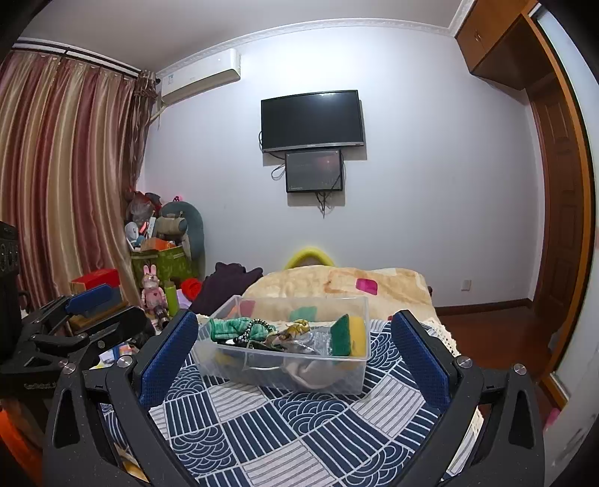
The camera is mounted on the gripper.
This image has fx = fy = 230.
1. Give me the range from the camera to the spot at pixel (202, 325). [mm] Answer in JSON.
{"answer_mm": 333}
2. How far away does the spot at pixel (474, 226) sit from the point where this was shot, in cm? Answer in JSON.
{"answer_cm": 135.5}
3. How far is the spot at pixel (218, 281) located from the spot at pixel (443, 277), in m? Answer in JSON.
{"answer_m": 1.572}
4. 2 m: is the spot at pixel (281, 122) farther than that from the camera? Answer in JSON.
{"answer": false}
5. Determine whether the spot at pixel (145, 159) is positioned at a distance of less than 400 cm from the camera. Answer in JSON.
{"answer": true}
